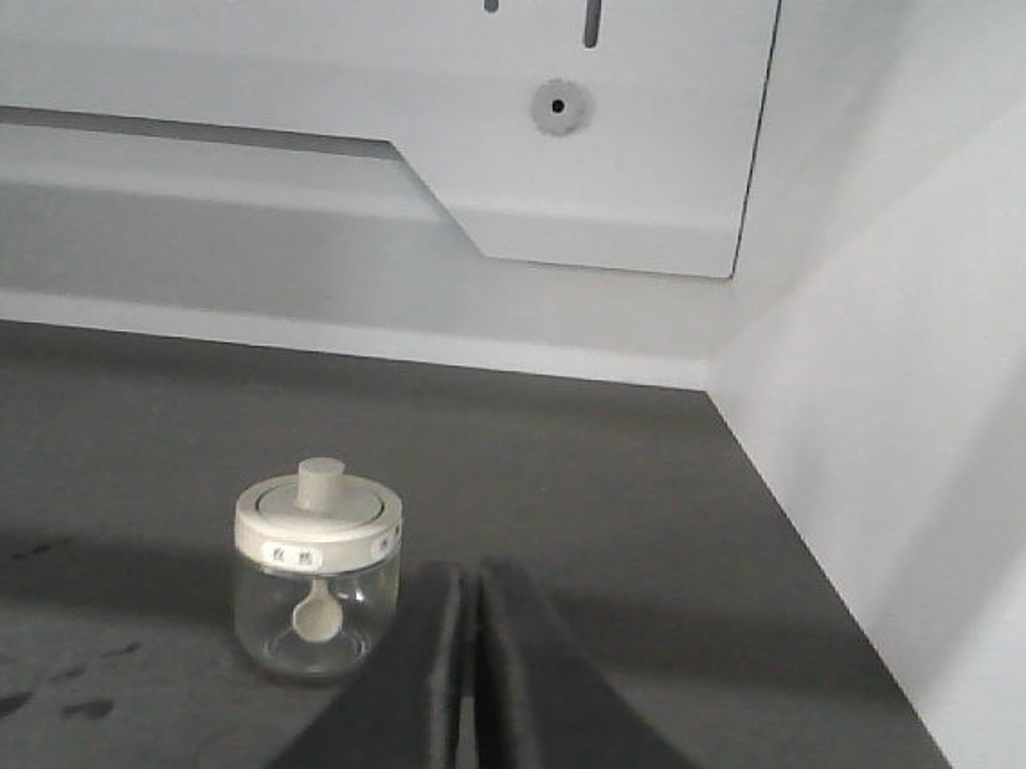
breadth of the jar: 75 mm
